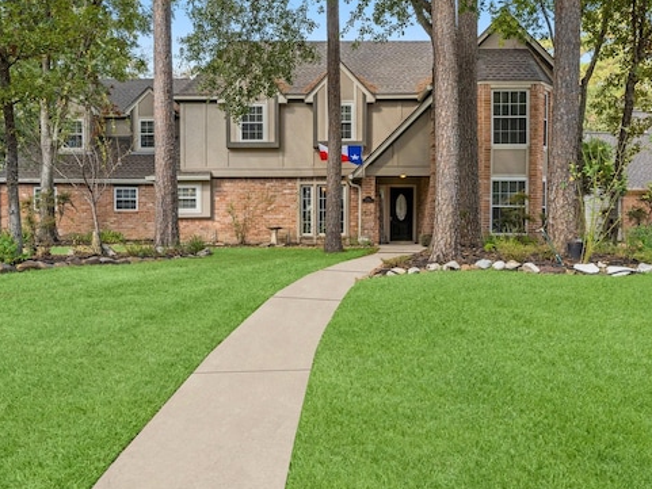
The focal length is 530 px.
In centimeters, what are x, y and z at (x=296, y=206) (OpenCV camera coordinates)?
(-111, -141, 1953)

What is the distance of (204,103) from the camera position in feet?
63.5

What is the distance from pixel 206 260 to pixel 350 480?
367 inches

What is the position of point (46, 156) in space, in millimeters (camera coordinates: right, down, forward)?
(-9207, -2910, 17215)

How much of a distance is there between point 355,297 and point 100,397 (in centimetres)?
383

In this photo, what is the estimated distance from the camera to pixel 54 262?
1066 centimetres

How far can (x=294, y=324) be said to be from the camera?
19.1 ft

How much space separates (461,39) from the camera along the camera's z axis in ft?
41.5

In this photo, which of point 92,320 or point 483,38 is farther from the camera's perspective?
point 483,38

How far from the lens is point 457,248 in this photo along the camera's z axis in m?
9.31

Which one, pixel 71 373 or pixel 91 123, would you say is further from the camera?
pixel 91 123

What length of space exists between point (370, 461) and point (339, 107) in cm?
1237

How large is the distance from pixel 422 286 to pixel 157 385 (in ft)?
13.6

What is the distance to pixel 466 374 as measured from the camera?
4.14 meters

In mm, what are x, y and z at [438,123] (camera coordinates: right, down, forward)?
(2012, -2162, 9443)

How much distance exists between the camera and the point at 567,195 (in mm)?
9389

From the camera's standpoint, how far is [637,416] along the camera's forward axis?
11.1ft

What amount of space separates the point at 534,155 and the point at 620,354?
13339mm

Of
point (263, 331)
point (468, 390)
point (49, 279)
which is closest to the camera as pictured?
point (468, 390)

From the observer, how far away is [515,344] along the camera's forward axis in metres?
4.81

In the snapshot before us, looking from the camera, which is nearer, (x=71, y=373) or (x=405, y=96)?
(x=71, y=373)

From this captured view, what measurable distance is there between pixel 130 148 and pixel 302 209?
7538 millimetres

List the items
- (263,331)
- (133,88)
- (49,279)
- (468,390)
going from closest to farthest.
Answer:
(468,390) → (263,331) → (49,279) → (133,88)
